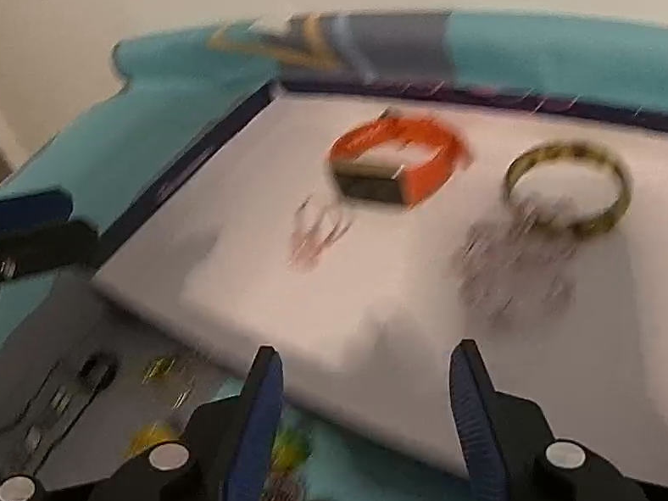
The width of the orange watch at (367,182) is 71 millimeters.
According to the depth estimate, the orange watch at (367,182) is 253 millimeters from the camera.
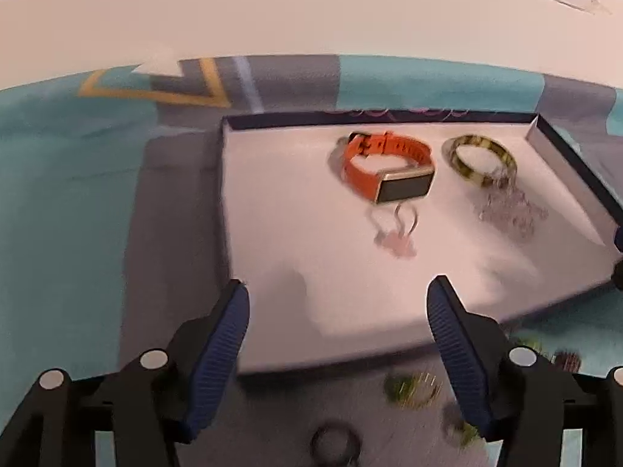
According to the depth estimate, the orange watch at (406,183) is 245 millimeters from the camera.
